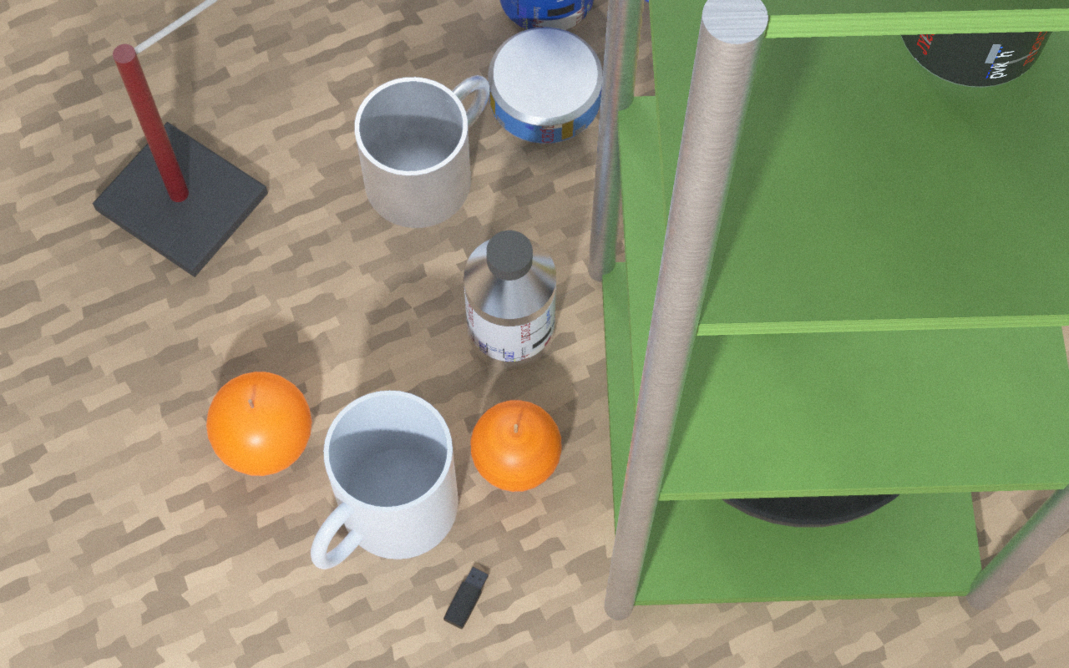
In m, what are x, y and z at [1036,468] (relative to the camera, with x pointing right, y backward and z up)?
(0.272, -0.926, -0.073)

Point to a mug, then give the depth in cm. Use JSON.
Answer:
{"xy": [387, 471], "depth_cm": 117.0}

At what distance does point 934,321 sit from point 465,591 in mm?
500

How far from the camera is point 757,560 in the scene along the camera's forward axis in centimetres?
113.8

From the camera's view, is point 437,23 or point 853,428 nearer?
point 853,428

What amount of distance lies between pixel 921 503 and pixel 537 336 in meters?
0.283

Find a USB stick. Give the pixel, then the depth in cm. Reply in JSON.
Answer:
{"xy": [466, 599], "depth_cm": 113.1}

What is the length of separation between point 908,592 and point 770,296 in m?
0.476

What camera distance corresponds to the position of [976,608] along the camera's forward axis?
1.137m

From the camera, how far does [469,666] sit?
1121 mm

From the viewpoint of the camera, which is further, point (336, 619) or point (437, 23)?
point (437, 23)

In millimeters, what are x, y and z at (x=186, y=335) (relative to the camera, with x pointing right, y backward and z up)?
(-247, -1214, -1)

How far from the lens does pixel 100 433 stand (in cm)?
118.4

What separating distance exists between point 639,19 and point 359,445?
36.7 cm

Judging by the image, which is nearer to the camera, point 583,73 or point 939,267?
point 939,267

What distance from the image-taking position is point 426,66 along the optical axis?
130.4cm

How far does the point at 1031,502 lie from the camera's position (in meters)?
1.168

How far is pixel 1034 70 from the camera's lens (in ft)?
2.502

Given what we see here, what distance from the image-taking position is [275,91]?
129.5 cm
